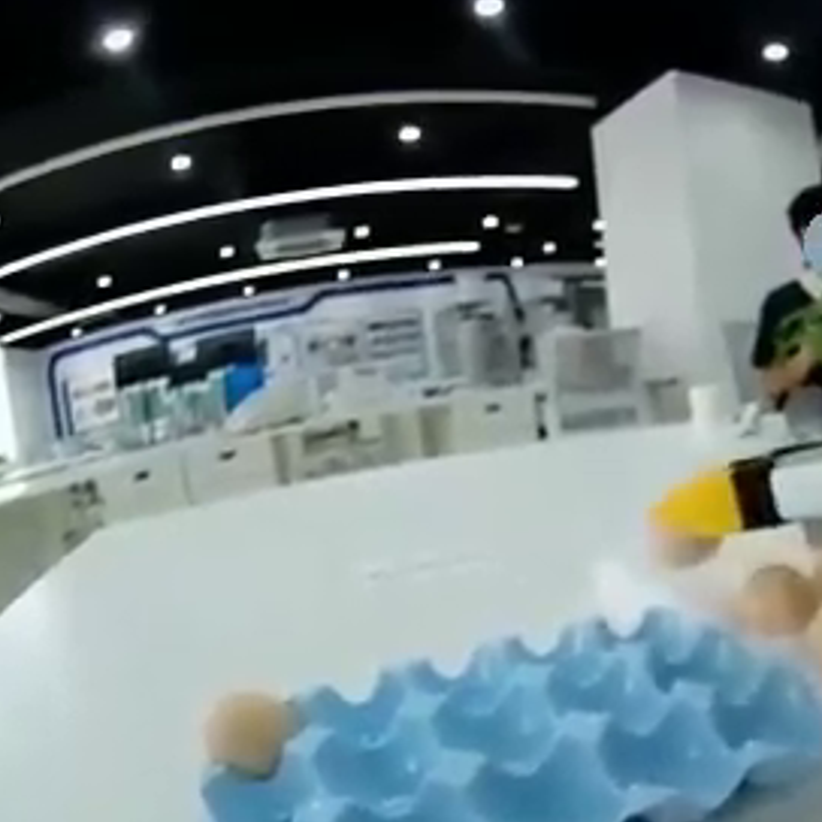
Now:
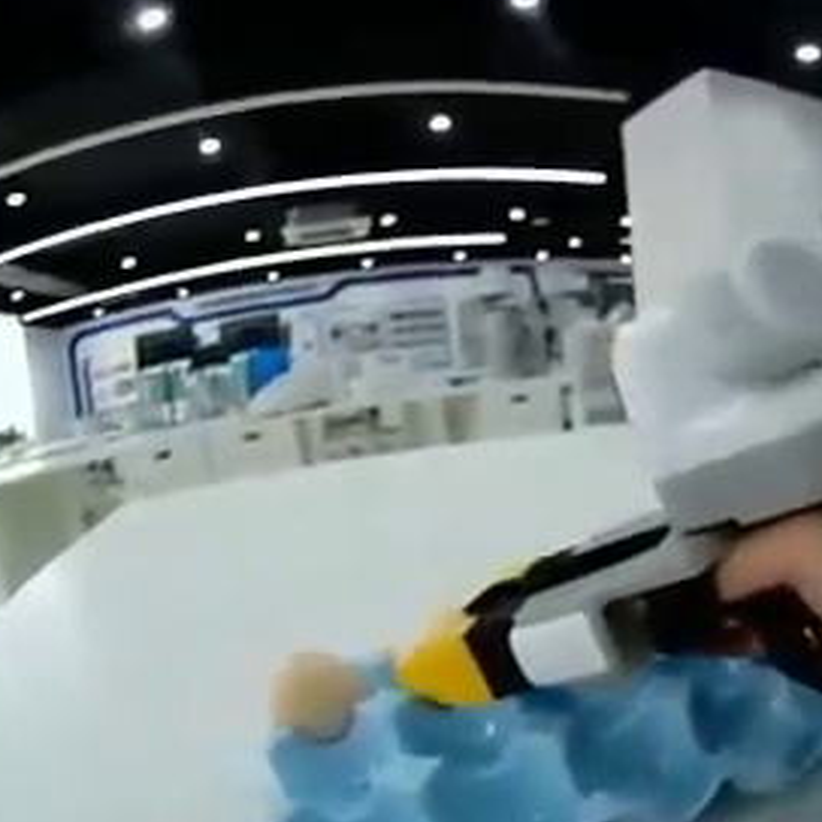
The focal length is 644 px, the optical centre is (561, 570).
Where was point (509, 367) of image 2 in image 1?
[483, 376]
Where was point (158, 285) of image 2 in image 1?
[135, 303]
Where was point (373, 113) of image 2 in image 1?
[344, 125]
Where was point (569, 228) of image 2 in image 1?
[543, 233]
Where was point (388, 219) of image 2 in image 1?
[362, 230]
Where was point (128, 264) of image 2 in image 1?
[104, 283]
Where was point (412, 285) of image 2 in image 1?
[388, 296]
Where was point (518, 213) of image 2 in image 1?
[491, 220]
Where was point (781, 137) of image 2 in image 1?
[748, 136]
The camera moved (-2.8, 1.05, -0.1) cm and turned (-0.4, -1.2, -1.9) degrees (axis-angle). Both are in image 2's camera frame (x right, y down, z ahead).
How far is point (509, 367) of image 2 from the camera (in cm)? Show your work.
Same point in image 1: (483, 376)
Lens distortion: small
Without the rotation = (483, 376) rotated by (0.4, 1.2, 1.9) degrees = (503, 369)
Disparity in x = 503 − 509 = -6 px, too small to triangulate
Depth ≈ 360.7 cm
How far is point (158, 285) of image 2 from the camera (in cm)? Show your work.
Same point in image 1: (135, 303)
Lens distortion: too large to triangulate
Depth ≈ 512.0 cm
